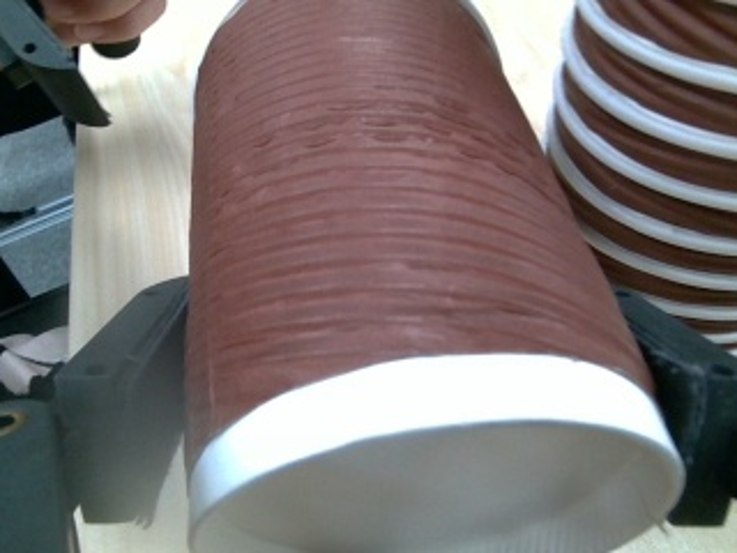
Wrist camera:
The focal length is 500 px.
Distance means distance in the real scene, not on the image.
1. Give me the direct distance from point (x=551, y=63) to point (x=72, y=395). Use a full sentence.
Taking depth into account, point (x=551, y=63) and point (x=72, y=395) are 10.9 inches apart.
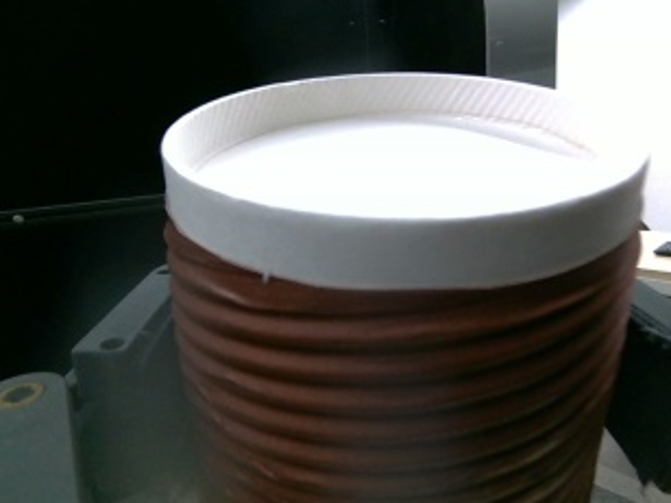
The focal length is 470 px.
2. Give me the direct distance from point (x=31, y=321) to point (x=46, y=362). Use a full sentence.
Taking depth into account, point (x=31, y=321) and point (x=46, y=362) are 4.3 inches apart.
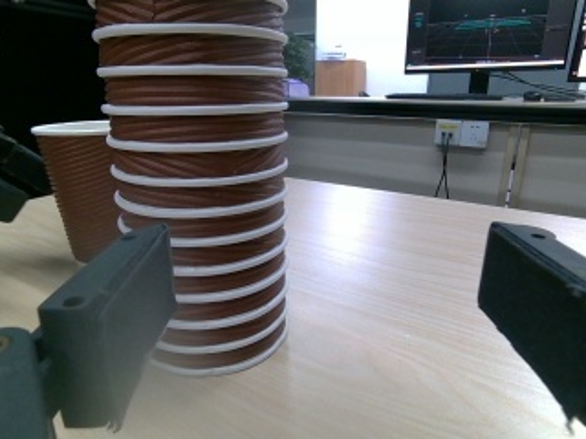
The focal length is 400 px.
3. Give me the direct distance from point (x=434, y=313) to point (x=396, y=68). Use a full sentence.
Taking depth into account, point (x=434, y=313) and point (x=396, y=68) are 170.4 inches apart.
